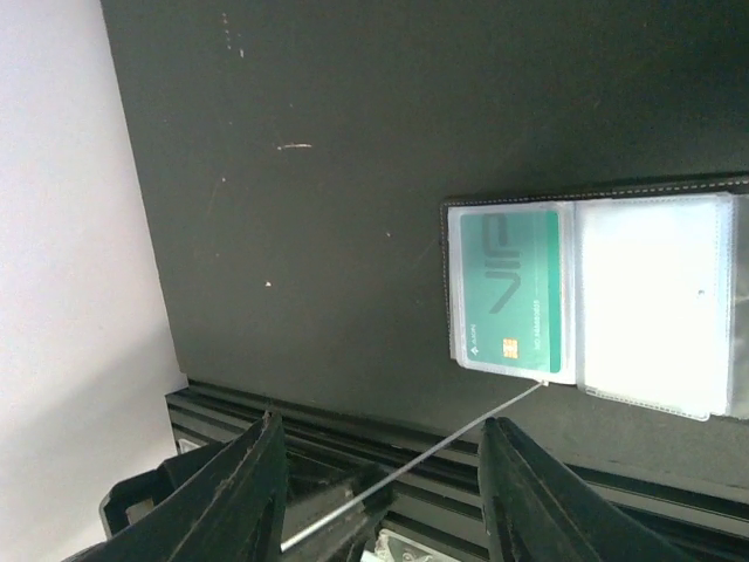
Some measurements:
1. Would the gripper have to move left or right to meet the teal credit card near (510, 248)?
Right.
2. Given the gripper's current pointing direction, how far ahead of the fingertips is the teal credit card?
0.154 m.
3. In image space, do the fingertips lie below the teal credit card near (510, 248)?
Yes.
